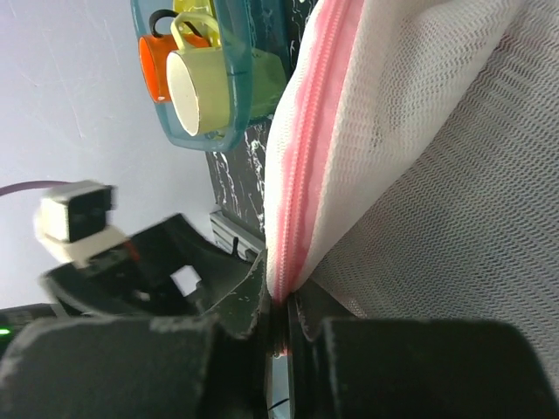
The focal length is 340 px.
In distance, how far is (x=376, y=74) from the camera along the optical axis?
0.350 ft

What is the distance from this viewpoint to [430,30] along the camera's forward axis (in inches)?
4.80

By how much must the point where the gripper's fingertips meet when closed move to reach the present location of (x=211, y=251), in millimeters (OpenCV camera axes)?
(-62, 15, 156)

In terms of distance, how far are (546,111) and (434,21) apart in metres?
0.069

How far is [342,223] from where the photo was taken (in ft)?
0.371

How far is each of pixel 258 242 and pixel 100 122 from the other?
15.19 inches

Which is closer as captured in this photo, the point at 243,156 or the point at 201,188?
the point at 243,156

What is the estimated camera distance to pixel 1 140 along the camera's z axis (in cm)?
58.7

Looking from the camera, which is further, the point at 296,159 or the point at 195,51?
the point at 195,51

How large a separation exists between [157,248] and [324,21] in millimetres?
264

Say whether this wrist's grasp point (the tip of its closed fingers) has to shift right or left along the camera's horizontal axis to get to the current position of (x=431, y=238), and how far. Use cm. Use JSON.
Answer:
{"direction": "right", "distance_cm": 8.1}

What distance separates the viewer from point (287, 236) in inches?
3.94

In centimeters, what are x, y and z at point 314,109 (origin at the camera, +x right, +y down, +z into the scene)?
(0.9, -2.9, 9.5)

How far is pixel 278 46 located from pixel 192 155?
0.452m

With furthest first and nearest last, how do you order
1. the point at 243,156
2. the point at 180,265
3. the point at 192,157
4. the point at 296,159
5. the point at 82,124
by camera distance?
the point at 192,157 → the point at 82,124 → the point at 243,156 → the point at 180,265 → the point at 296,159

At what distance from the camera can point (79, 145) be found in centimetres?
64.7

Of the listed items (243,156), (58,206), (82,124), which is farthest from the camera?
(82,124)

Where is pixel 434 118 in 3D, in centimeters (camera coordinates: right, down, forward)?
(5.7, -3.6, 12.8)

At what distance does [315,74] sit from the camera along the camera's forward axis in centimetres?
9.6

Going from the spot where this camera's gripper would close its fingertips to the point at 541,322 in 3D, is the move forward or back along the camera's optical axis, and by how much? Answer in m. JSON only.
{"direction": "forward", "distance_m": 0.020}

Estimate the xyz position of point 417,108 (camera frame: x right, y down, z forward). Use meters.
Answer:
(0.049, -0.038, 0.123)

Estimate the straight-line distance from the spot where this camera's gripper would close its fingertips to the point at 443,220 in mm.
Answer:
90

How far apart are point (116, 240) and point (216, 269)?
0.298 feet

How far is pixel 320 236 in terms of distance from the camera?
105 mm

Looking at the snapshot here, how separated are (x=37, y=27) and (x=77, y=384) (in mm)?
747

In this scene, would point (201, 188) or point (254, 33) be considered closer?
point (254, 33)

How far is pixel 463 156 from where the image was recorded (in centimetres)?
16.4
